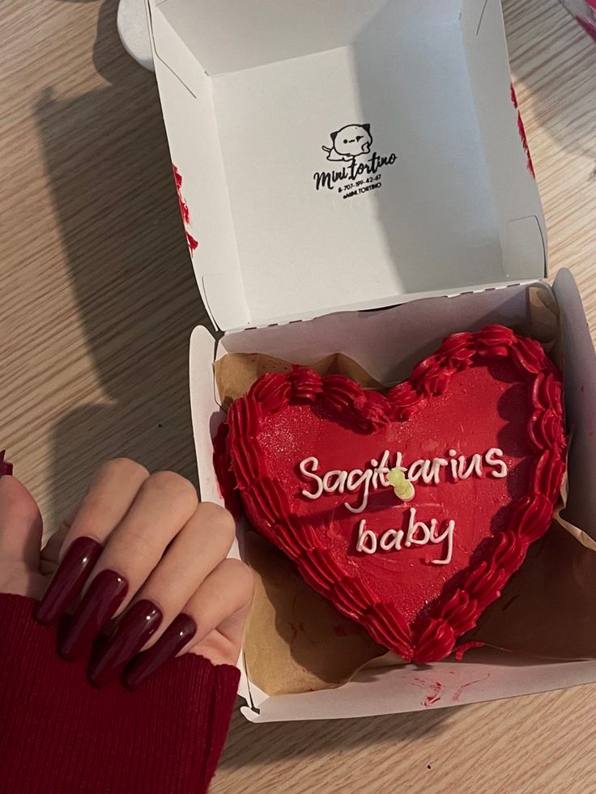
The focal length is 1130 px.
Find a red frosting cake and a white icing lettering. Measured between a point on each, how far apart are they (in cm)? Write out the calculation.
Red frosting cake: pixel (405, 483), depth ~ 37.9 cm
White icing lettering: pixel (410, 473), depth ~ 38.7 cm
Offset across the image ~ 0.4 cm
Depth offset = 38.7 - 37.9 = 0.8 cm
Total distance = sqrt(offset across the image**2 + depth offset**2) = sqrt(0.4**2 + 0.8**2) = 0.9 cm
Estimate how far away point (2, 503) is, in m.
0.318
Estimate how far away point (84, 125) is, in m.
0.447
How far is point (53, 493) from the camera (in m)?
0.412
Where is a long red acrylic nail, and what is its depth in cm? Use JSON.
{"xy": [93, 613], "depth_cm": 30.1}
